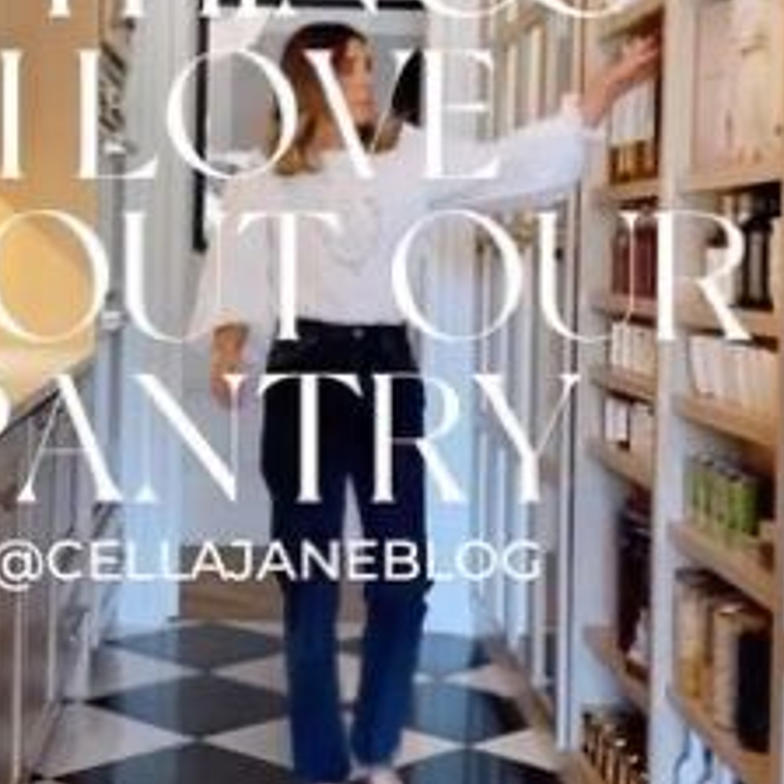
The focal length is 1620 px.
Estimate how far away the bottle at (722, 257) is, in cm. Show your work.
Opposite edges: (731, 198), (721, 292)
Actual size ~ 13.3 cm
Size in pixels = sqrt((731 - 721)**2 + (292 - 198)**2) = 95 px
Depth = focal length * actual size / size in pixels = 1620 * 13.3 / 95 = 226.8 cm
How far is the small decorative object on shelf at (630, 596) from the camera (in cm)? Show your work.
Opposite edges: (632, 492), (632, 672)
Actual size ~ 31.3 cm
Size in pixels = 672 - 492 = 180 px
Depth = focal length * actual size / size in pixels = 1620 * 31.3 / 180 = 281.7 cm
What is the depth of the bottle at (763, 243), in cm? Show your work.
Opposite edges: (765, 189), (756, 310)
Actual size ~ 15.8 cm
Size in pixels = sqrt((765 - 756)**2 + (310 - 189)**2) = 121 px
Depth = focal length * actual size / size in pixels = 1620 * 15.8 / 121 = 211.5 cm
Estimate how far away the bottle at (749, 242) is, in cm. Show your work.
Opposite edges: (746, 189), (750, 309)
Actual size ~ 16.0 cm
Size in pixels = sqrt((750 - 746)**2 + (309 - 189)**2) = 120 px
Depth = focal length * actual size / size in pixels = 1620 * 16.0 / 120 = 216.0 cm
